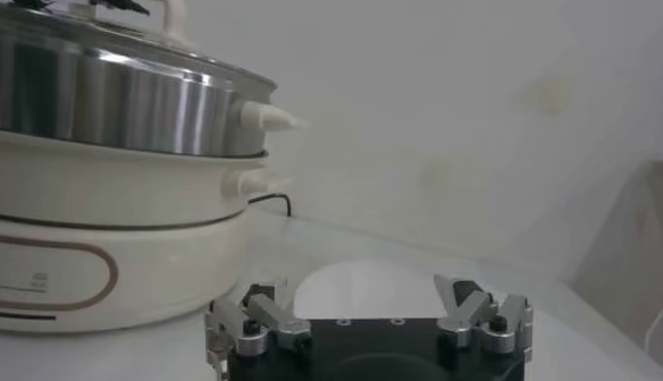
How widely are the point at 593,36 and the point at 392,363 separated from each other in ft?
2.409

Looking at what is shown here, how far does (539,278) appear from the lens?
2.220 feet

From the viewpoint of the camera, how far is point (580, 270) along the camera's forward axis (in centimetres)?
68.7

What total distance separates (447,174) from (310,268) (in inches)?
13.41

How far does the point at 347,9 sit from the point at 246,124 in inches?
18.77

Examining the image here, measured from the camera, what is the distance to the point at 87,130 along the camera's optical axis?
0.249 m

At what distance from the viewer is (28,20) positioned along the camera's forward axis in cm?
23.3

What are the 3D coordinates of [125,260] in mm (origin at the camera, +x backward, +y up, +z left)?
(-274, -51, 149)

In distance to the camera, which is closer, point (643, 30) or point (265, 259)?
point (265, 259)

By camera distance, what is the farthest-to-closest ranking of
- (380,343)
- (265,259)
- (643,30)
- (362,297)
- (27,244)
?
1. (643,30)
2. (265,259)
3. (362,297)
4. (27,244)
5. (380,343)

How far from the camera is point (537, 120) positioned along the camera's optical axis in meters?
0.661

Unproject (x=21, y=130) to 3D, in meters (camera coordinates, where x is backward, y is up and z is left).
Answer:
(-0.241, 0.037, 0.195)

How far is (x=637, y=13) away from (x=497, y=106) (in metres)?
0.268

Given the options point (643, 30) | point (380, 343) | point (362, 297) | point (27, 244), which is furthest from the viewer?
point (643, 30)

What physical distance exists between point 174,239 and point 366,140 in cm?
48.0

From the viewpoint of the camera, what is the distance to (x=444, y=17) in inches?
26.29

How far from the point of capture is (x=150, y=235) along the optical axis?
0.283 meters

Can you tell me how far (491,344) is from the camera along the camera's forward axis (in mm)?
145

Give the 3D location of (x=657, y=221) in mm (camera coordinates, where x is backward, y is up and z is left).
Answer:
(-647, -56, -590)

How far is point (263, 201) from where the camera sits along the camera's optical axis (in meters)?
0.755

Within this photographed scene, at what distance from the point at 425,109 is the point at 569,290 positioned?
40.8 centimetres

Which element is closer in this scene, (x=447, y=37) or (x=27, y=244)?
(x=27, y=244)

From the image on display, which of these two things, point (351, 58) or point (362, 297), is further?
point (351, 58)
